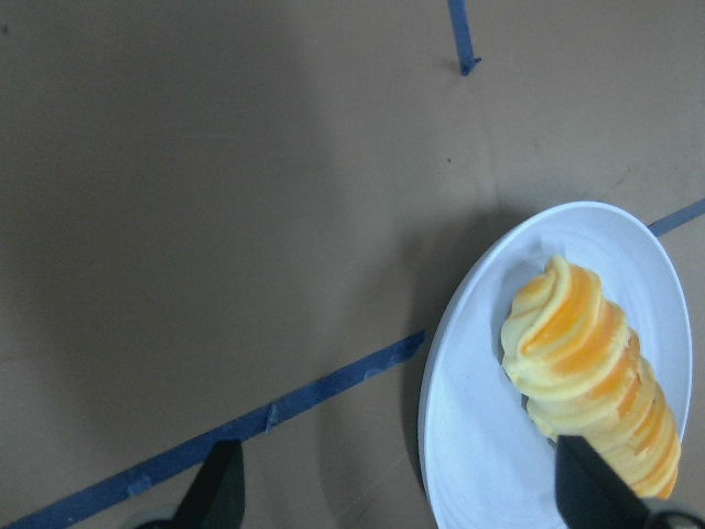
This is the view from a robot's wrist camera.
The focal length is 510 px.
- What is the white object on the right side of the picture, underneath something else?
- It is a white oval plate.
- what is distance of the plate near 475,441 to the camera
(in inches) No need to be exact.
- Close to 10in.
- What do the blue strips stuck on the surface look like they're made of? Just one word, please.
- Tape
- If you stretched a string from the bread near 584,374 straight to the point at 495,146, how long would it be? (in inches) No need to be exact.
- About 5in.
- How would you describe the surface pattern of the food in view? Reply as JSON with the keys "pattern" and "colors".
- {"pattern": "twisted spiral ridges", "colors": ["pale yellow", "orange"]}
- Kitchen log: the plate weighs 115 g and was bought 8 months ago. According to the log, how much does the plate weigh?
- 115 g
